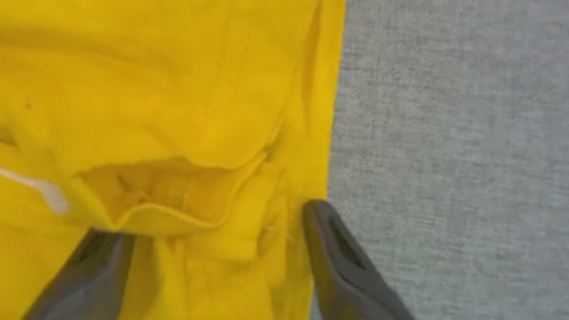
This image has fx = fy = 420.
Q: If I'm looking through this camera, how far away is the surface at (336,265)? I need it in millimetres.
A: 87 millimetres.
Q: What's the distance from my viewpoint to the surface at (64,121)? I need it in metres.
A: 0.095 metres.
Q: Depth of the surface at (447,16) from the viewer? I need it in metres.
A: 0.117 metres.
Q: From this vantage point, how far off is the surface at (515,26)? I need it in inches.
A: 4.7 inches.
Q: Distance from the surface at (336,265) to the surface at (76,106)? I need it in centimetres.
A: 7.0 centimetres.
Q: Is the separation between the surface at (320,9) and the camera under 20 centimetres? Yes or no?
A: Yes.
